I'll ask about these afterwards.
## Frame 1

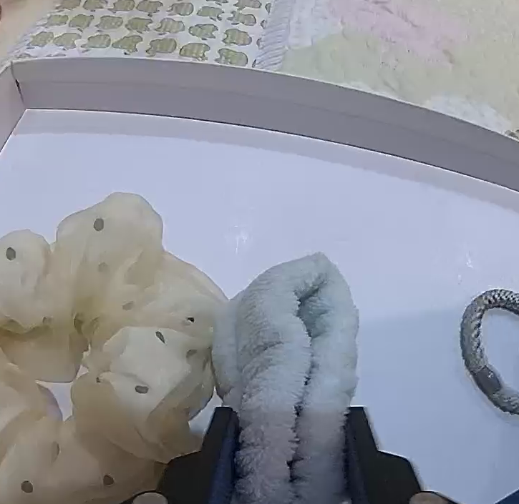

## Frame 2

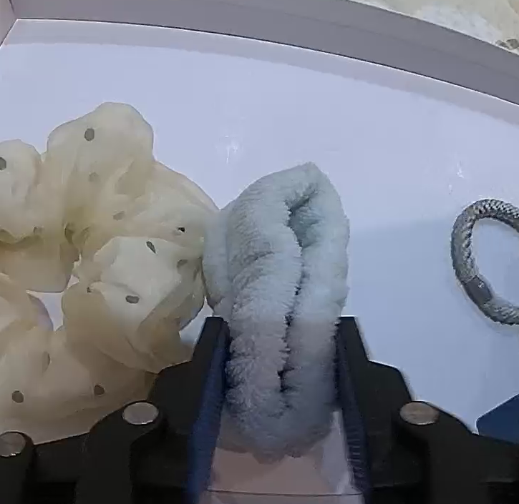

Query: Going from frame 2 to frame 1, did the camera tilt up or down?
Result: Up.
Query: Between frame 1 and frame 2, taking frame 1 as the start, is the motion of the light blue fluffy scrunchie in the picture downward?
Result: No.
